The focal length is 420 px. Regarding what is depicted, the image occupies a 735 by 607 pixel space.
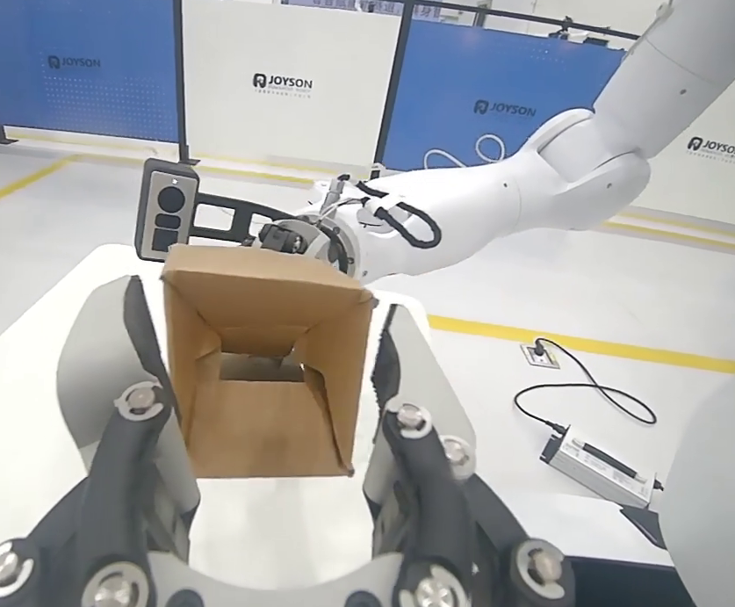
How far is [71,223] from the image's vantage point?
6.311ft

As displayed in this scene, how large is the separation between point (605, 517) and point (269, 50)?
2.948 metres

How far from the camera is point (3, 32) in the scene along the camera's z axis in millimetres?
2404

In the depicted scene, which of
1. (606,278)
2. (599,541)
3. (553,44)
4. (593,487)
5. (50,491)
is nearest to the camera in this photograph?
(50,491)

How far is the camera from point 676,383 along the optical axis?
181.9 centimetres

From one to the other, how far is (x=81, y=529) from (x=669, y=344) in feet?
7.922

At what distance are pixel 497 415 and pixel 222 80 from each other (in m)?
2.682

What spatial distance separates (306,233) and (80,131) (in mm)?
3593

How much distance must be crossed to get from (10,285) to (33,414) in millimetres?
1512

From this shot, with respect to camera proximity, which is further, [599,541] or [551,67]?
[551,67]

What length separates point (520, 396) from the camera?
1574 mm

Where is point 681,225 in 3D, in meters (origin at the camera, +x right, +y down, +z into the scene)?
(2.316, -0.578, 3.509)

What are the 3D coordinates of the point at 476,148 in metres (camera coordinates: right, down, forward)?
(0.734, -1.056, 3.077)

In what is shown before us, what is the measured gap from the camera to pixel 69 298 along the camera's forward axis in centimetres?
54.9

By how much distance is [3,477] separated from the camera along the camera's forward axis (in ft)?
1.047

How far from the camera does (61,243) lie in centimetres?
175.4

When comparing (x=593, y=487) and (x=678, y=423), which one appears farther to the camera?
(x=678, y=423)

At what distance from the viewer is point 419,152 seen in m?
3.114

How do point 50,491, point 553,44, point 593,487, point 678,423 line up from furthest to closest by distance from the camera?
point 553,44 > point 678,423 > point 593,487 > point 50,491

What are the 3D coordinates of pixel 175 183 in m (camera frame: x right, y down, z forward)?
(-0.124, -0.080, 0.258)

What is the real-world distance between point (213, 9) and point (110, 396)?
3.194 meters

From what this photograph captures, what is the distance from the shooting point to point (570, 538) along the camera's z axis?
72.2 centimetres

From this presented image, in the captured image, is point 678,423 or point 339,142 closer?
point 678,423
